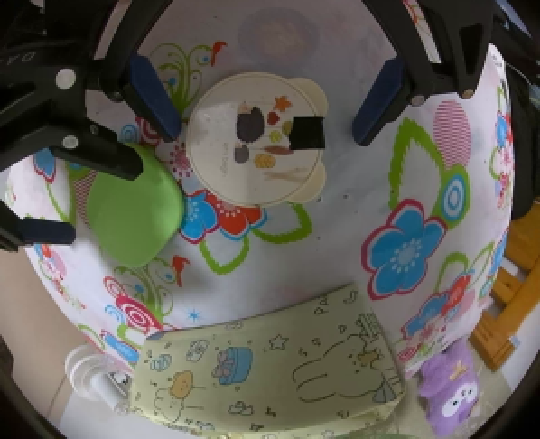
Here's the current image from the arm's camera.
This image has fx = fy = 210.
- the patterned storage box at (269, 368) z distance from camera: 9.5 cm.
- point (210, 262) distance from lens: 13.5 cm.
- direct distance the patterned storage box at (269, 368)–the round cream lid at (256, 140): 13.1 cm.
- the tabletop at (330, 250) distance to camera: 13.2 cm.
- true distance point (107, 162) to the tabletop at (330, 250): 13.8 cm.
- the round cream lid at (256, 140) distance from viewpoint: 10.3 cm.
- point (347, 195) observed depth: 12.1 cm.
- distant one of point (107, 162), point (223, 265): Point (223, 265).
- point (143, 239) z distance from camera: 12.3 cm.
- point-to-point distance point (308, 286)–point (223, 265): 6.4 cm.
